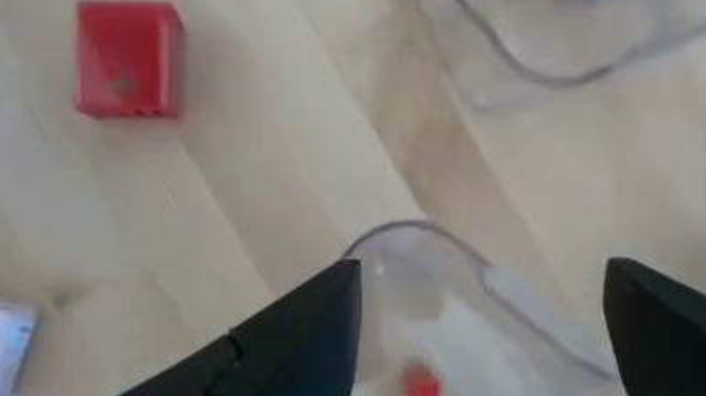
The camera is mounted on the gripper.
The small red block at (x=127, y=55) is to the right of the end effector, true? No
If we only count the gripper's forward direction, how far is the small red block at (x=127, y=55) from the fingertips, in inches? Around 7.9 inches
